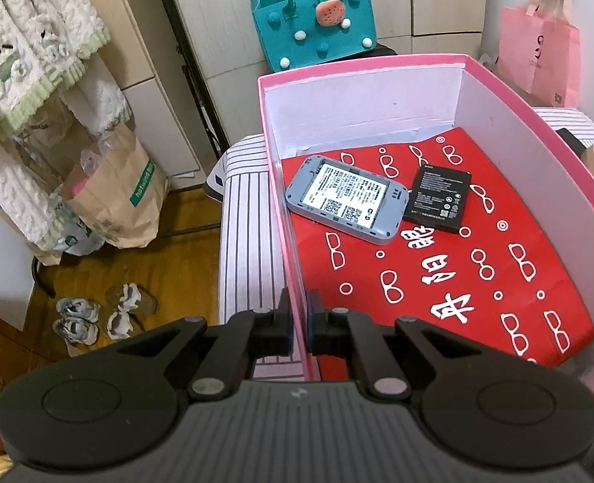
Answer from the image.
the flat black battery at pixel (439, 198) range from camera	0.241 metres
the red sheet at pixel (439, 267) camera distance	0.218 metres
closer to camera (the point at (454, 81) vs the point at (189, 229))	the point at (454, 81)
the point at (129, 257) camera depth	1.100 metres
the grey rounded device shell at pixel (345, 198) camera distance	0.258 metres
closer to camera (the point at (370, 201) vs the point at (212, 202))	the point at (370, 201)
closer: the point at (449, 242) or the point at (454, 27)	the point at (449, 242)
